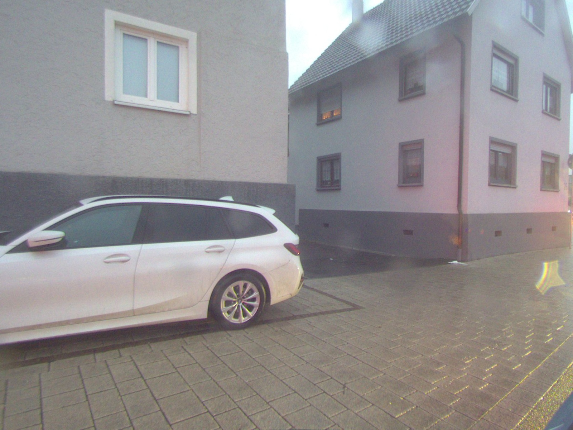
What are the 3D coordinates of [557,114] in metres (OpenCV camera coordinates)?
(10.56, -3.75, 13.31)

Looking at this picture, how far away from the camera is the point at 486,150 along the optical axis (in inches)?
398

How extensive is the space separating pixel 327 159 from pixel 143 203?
1218cm

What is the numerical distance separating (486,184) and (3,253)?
35.9 ft

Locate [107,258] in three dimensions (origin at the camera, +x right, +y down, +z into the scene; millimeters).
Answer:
(-1673, 389, 3423)

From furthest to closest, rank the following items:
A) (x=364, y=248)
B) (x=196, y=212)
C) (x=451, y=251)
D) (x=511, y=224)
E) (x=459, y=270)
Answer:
1. (x=364, y=248)
2. (x=511, y=224)
3. (x=451, y=251)
4. (x=459, y=270)
5. (x=196, y=212)

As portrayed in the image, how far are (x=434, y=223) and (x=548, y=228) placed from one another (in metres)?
5.70

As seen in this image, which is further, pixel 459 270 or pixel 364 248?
pixel 364 248

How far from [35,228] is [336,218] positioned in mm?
11986

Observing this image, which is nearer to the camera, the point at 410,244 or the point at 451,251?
the point at 451,251

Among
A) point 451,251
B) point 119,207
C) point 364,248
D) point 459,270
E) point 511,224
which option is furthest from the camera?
point 364,248

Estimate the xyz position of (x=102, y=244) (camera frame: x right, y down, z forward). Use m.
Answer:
(-1.73, 0.27, 3.45)

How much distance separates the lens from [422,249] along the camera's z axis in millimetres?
10978

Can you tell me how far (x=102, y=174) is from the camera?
5.35 metres

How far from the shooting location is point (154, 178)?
5637 millimetres

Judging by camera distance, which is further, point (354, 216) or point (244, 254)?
point (354, 216)

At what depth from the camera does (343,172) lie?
1417 cm

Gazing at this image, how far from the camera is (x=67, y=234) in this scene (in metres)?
3.24

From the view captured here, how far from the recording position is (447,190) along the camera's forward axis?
33.9 feet

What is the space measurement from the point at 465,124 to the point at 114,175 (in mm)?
8954

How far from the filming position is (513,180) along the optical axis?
450 inches

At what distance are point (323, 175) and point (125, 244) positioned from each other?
12625mm

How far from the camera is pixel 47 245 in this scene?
128 inches
